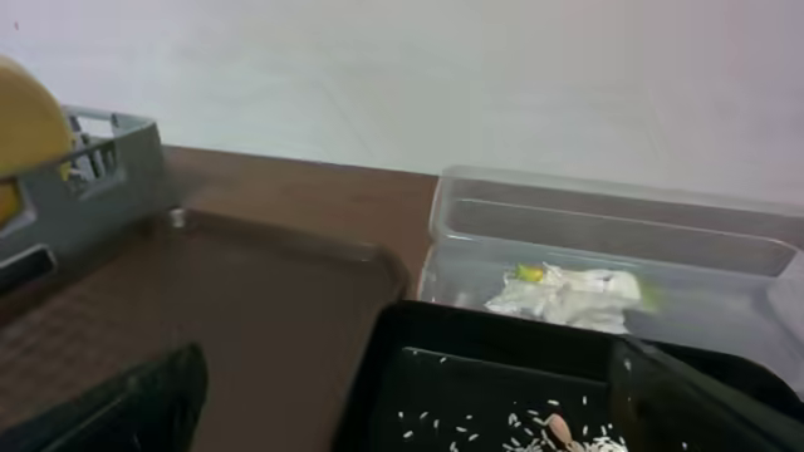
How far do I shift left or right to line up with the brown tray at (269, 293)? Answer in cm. 11.7 centimetres left
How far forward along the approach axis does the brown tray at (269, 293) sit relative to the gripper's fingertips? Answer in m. 0.234 metres
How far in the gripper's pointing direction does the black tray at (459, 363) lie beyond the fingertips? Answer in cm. 16.6 centimetres
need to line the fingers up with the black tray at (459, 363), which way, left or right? right
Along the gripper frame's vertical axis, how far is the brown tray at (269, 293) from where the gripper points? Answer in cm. 13.7 centimetres down
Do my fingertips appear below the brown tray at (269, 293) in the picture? yes
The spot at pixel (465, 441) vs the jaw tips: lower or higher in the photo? lower
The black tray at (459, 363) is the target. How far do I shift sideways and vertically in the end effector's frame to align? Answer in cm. 4.5 centimetres right, 15.4 centimetres down
